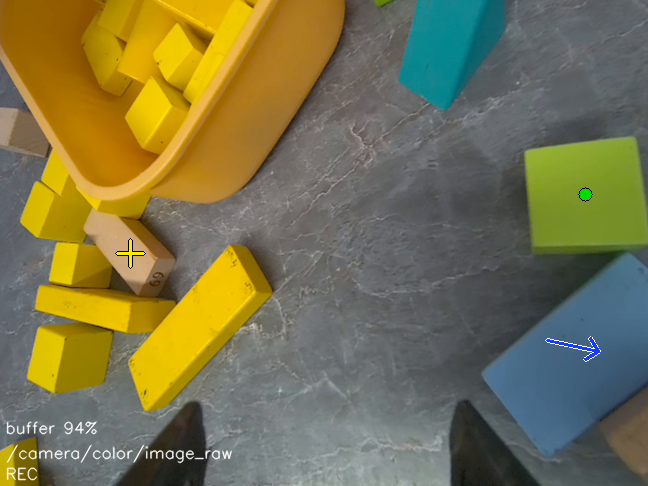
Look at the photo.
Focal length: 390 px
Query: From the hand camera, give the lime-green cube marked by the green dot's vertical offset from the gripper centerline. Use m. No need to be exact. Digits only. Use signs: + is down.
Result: -0.04
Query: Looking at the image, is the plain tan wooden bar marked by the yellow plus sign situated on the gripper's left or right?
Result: left
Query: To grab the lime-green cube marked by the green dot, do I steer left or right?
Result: right
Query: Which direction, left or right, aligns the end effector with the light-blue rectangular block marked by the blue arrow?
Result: right
